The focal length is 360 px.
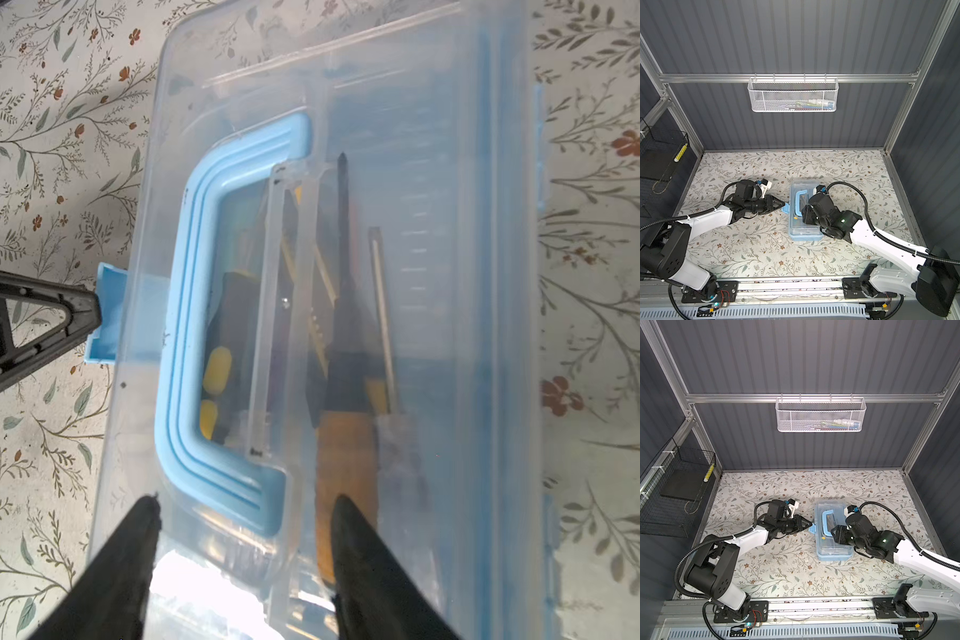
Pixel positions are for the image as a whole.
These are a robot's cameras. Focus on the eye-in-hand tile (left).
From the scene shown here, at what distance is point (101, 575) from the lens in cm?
6.1

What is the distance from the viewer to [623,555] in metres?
0.194

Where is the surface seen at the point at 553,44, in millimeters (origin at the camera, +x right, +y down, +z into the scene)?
(129, -149, 236)

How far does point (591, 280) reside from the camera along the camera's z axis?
21.3 cm

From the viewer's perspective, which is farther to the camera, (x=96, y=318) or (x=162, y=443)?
(x=96, y=318)

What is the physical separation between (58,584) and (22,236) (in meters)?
0.326

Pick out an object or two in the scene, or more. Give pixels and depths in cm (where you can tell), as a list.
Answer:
- blue handle (188, 332): 12.8 cm
- blue latch (107, 316)

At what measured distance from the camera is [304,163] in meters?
0.134

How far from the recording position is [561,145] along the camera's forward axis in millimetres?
226

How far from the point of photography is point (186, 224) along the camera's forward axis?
132 millimetres

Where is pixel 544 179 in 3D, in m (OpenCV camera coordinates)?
(0.119, -0.072, 0.226)

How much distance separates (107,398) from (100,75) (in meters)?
0.325

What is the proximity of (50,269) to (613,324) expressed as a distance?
43.4 cm

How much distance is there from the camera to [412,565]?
14.1cm

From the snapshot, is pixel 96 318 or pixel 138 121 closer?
pixel 96 318

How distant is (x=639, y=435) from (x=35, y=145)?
55.5 centimetres

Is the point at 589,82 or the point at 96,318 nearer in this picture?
the point at 96,318

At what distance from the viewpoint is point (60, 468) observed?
280mm
